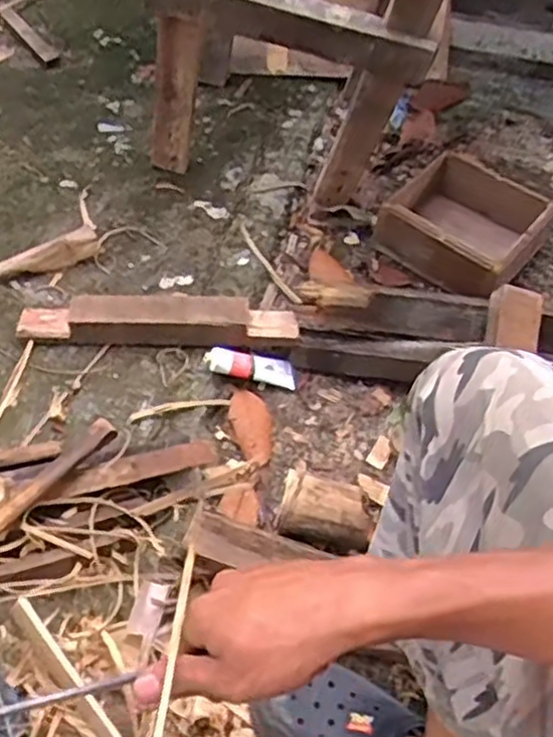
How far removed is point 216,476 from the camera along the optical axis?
97.3 cm

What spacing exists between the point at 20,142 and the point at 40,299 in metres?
0.377

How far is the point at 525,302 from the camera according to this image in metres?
1.020

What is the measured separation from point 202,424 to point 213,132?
0.630 metres

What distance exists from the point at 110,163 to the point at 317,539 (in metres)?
0.775

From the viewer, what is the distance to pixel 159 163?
4.177ft

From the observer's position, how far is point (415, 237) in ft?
3.988

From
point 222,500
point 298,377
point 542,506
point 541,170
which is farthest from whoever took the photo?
point 541,170

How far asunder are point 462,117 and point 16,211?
92.9cm

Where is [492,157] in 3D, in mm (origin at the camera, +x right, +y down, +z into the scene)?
(448, -440, 1541)

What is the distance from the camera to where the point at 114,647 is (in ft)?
2.589

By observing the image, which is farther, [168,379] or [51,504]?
[168,379]

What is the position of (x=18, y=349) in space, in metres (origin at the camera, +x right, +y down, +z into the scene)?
(-0.372, -0.028, 1.043)

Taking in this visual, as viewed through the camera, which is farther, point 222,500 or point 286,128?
point 286,128

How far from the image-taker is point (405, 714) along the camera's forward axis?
0.764m

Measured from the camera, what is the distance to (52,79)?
1.411 metres

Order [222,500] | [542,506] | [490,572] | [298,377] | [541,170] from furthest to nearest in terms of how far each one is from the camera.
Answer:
[541,170], [298,377], [222,500], [542,506], [490,572]

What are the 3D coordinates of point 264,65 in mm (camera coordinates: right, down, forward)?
(-24, -604, 1460)

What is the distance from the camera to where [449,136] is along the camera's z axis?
5.017 feet

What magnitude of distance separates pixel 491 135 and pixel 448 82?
15.4cm

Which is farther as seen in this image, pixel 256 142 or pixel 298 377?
pixel 256 142

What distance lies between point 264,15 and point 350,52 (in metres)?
0.133

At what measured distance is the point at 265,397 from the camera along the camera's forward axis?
3.509 feet
